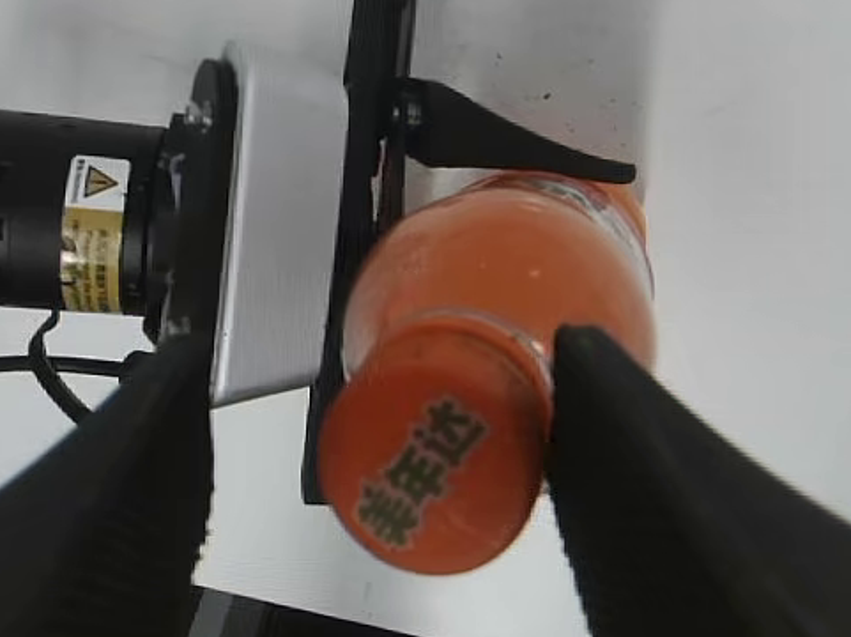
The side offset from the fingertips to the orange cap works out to 0.007 metres right.
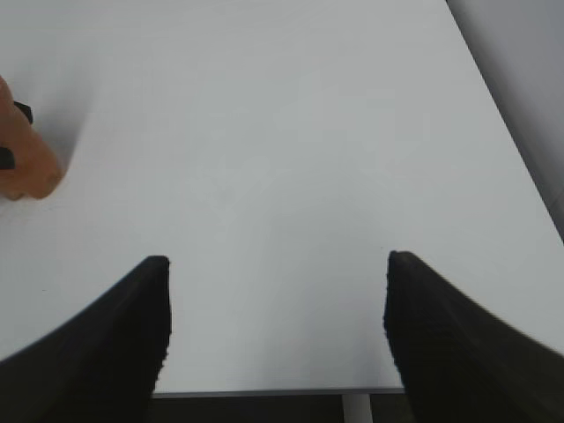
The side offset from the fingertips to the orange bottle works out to 0.237 metres left.
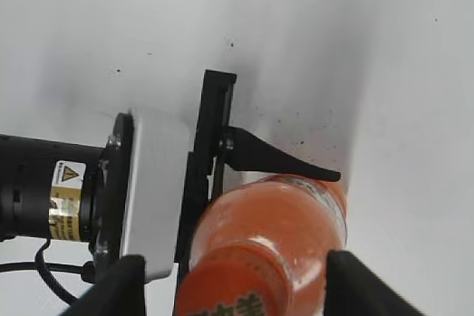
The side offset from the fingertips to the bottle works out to 0.004 metres right.
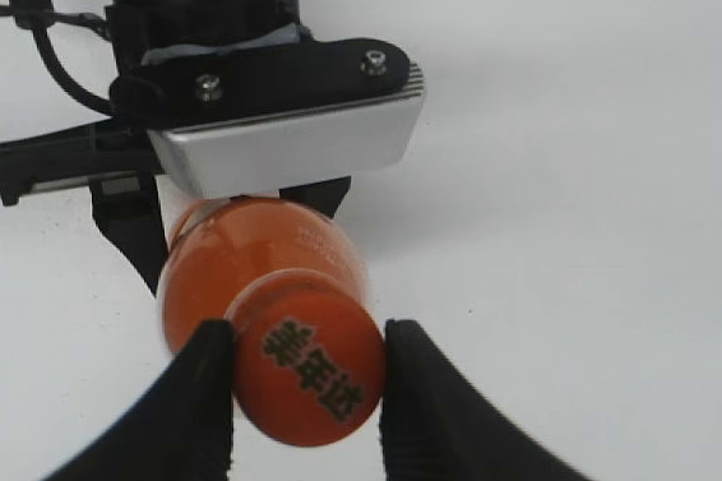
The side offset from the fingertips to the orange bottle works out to 0.006 metres left.
